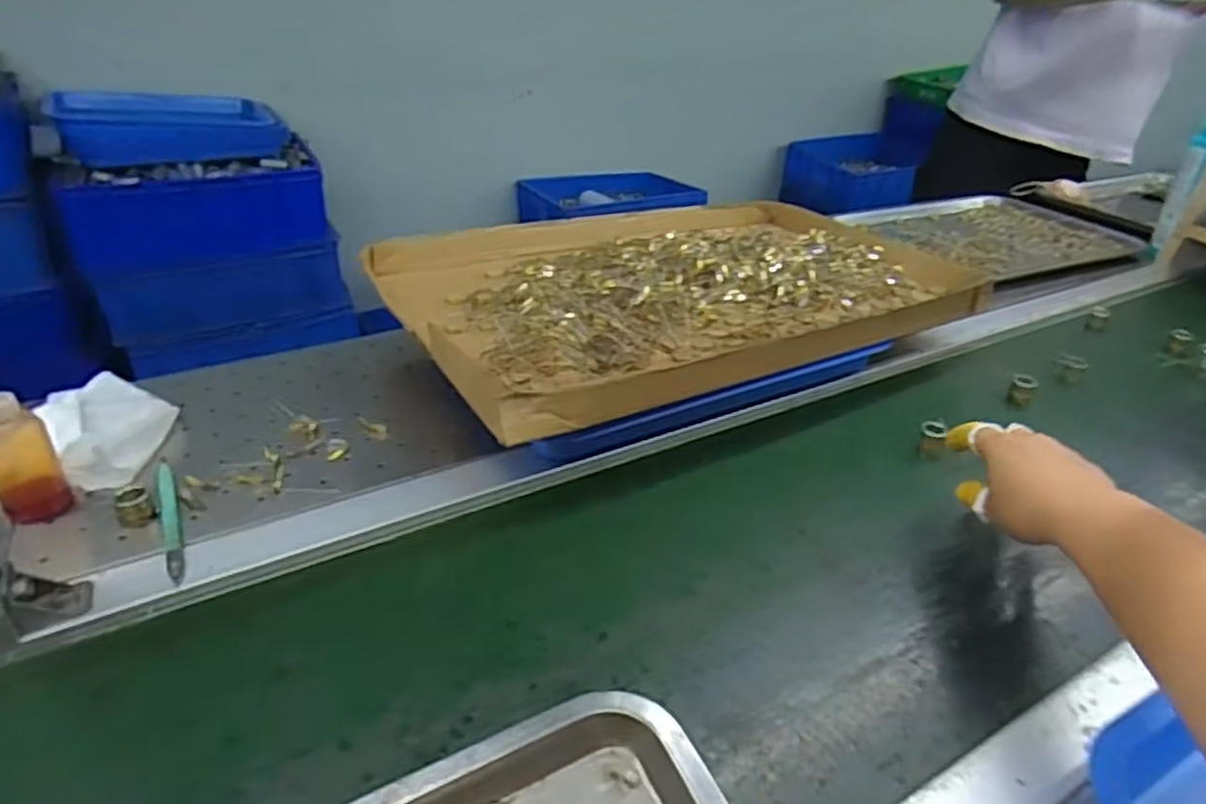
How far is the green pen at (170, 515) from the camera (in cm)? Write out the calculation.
Edges: (162, 461), (178, 585)
Physical span parallel to the image plane ≈ 8.2 cm
Apparent span = sqrt((178 - 162)^2 + (585 - 461)^2) = 125 px
Focal length ≈ 750 px
Distance from the camera = focal length * physical span / apparent span = 750 * 8.2 / 125 = 49.2 cm
